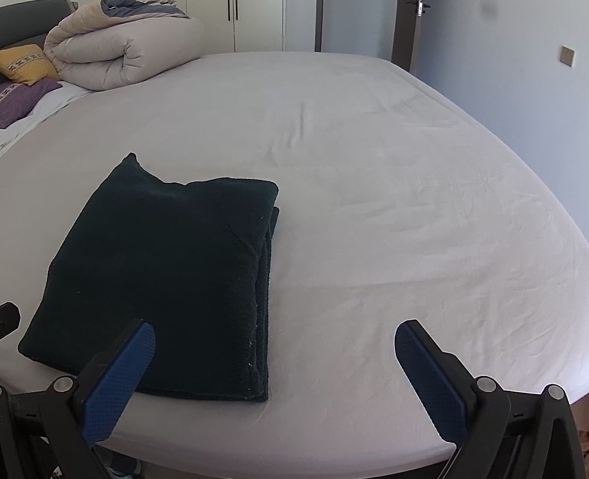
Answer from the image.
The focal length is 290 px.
point (473, 68) depth estimate ... 1.367 metres.
foreground pick, the door at (359, 0) vs point (266, 280) ... Point (266, 280).
greater camera distance (point (36, 204), point (223, 239)) ... Point (36, 204).
